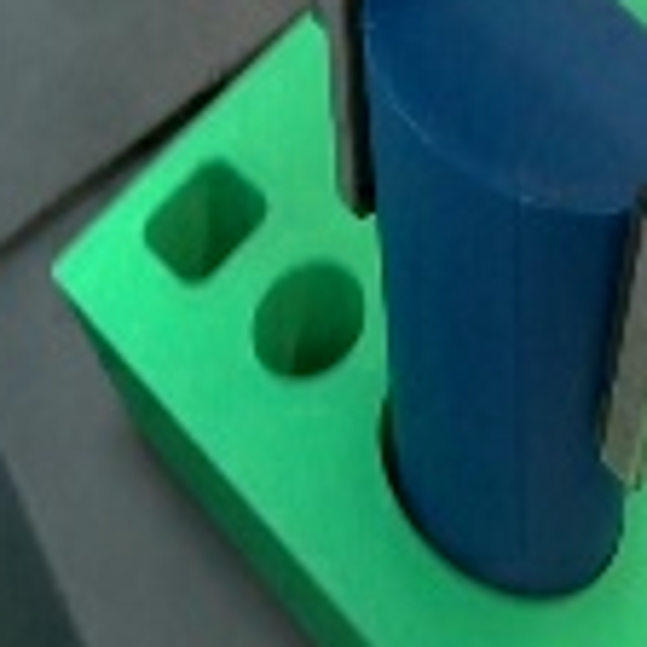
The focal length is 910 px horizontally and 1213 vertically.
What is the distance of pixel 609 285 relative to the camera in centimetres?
11.6

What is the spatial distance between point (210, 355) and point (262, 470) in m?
0.029

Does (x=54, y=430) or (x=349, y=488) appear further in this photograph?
(x=54, y=430)

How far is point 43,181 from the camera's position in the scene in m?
0.318

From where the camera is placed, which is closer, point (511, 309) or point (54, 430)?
point (511, 309)

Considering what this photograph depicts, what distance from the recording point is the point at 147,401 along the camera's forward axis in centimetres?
22.2

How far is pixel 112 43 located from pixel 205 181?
9.7 centimetres

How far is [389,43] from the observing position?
12.8 cm

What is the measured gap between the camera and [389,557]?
173mm

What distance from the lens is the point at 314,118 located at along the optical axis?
0.242 metres

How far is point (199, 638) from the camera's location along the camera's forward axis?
23.0 cm

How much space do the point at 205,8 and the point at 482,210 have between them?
235 mm

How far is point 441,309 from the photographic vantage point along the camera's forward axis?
128 mm

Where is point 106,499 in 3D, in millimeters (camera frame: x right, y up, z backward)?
(-59, -37, -259)

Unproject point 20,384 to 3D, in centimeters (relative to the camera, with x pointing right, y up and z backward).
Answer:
(-9.1, -1.5, -28.9)

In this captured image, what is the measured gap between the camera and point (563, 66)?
125 mm

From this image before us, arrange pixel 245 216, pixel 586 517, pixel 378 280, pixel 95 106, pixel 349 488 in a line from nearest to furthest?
pixel 586 517 → pixel 349 488 → pixel 378 280 → pixel 245 216 → pixel 95 106

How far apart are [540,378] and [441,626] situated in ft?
0.171

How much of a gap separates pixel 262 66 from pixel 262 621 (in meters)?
0.112

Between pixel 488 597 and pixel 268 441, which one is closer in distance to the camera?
pixel 488 597

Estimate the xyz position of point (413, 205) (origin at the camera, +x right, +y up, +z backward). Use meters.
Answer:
(0.012, 0.012, -0.124)

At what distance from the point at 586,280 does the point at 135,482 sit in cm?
17.2

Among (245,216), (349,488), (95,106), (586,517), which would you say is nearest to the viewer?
(586,517)
